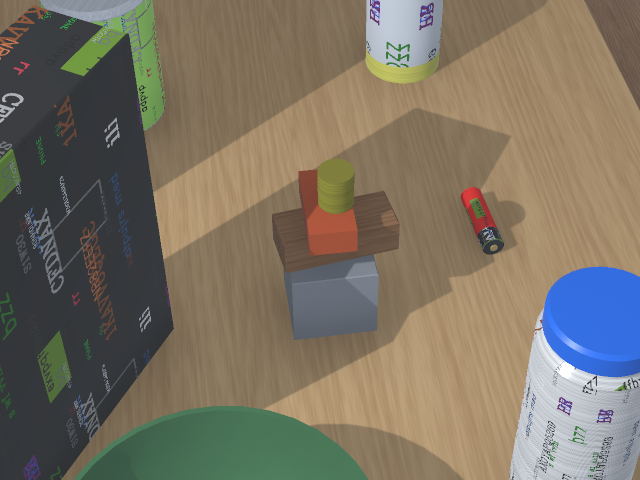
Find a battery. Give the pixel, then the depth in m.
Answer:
(482, 221), 0.784 m

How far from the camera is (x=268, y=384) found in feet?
2.333

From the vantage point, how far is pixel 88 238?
610 millimetres

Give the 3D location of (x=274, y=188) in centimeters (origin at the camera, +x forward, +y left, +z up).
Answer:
(82.8, 3.1, 3.5)

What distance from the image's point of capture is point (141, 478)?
2.049 feet

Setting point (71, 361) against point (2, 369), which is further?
point (71, 361)

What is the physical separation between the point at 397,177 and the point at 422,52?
112 millimetres

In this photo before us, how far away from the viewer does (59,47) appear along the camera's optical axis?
57.6 cm

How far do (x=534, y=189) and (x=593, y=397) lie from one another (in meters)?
0.296

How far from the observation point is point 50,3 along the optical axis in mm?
795

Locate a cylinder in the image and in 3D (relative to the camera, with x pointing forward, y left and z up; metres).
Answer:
[335,186], at (0.666, -0.009, 0.029)

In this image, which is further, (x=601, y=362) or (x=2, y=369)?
(x=2, y=369)

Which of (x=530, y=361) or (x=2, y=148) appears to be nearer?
(x=2, y=148)

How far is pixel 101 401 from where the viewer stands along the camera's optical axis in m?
0.681

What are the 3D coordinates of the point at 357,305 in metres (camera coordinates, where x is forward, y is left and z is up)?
(0.719, -0.022, -0.039)

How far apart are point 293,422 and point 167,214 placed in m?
0.242

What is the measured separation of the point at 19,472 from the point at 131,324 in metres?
0.107

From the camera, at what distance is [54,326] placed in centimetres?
60.7

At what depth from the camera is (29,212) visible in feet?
1.815
